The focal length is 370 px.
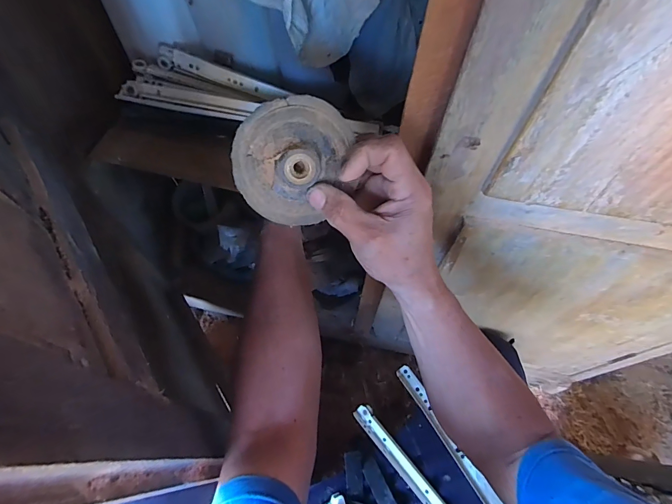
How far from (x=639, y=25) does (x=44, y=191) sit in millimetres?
428

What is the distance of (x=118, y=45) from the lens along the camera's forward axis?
564 millimetres

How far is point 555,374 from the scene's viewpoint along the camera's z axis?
0.786 meters

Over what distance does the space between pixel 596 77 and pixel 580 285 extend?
29.6 cm

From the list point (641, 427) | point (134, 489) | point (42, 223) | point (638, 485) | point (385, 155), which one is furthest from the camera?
point (641, 427)

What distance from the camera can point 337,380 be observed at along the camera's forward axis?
0.845 meters

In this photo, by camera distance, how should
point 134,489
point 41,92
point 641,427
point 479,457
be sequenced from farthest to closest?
point 641,427 → point 41,92 → point 479,457 → point 134,489

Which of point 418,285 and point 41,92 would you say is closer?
point 418,285

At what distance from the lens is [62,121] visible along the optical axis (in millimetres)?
467

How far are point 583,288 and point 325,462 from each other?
58.6cm

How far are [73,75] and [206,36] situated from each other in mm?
190

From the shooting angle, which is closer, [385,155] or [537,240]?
[385,155]

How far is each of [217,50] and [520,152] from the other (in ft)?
1.623

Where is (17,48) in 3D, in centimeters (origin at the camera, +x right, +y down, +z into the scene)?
(-34.8, -22.3, 40.5)

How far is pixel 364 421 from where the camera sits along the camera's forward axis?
56.5cm

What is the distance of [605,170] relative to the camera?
11.44 inches

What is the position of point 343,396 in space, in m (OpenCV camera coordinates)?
(0.016, 0.324, 0.829)

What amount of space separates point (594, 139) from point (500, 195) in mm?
84

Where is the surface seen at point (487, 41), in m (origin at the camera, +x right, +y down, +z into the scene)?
(0.094, -0.131, 0.230)

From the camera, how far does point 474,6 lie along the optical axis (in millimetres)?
225

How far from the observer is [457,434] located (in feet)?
1.209

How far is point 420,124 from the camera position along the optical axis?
1.012ft

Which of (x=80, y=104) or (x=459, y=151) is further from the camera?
(x=80, y=104)
